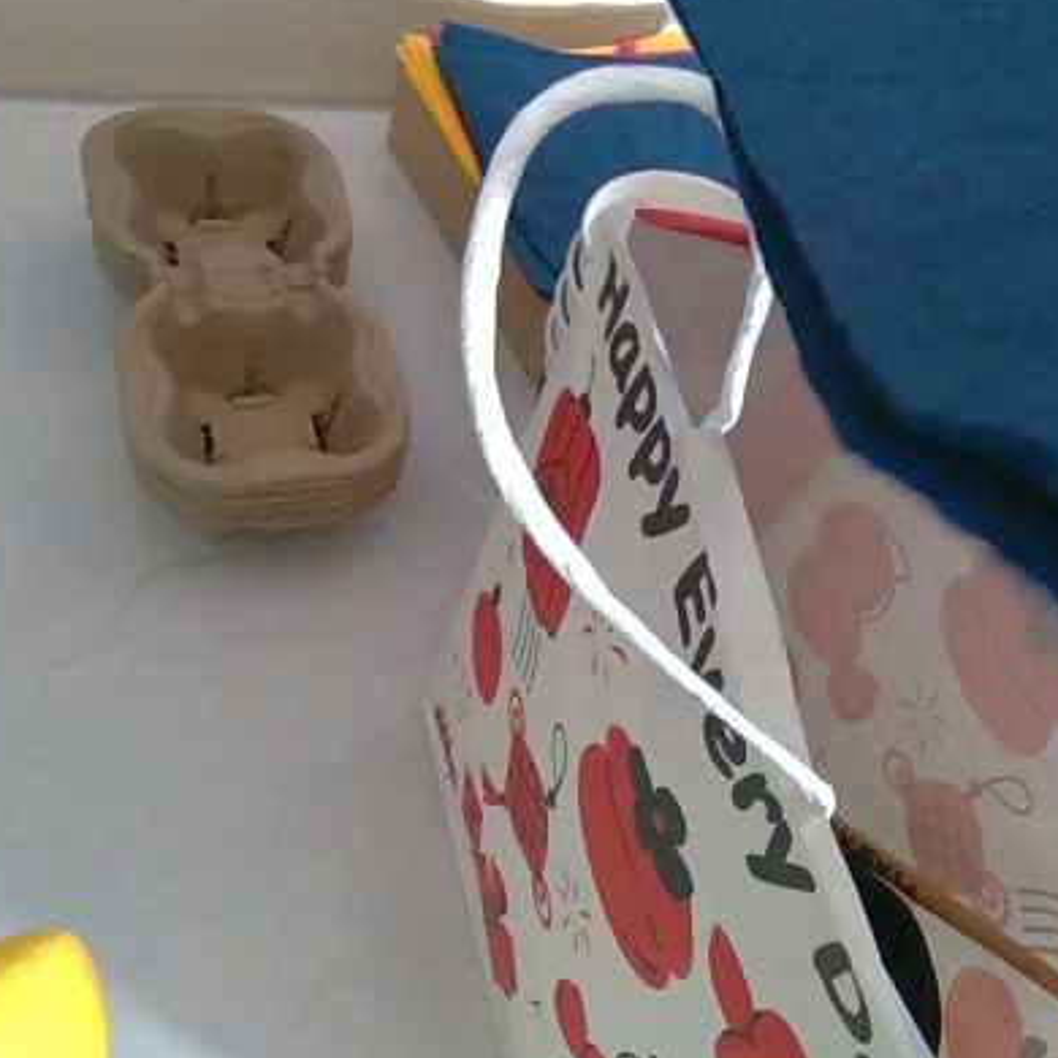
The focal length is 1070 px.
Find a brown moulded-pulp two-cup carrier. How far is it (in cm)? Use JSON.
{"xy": [250, 345], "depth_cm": 44.1}
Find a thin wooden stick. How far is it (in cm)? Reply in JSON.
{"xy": [980, 931], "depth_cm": 30.1}
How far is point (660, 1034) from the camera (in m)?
0.233
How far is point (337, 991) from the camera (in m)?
0.369
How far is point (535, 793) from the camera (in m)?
0.292
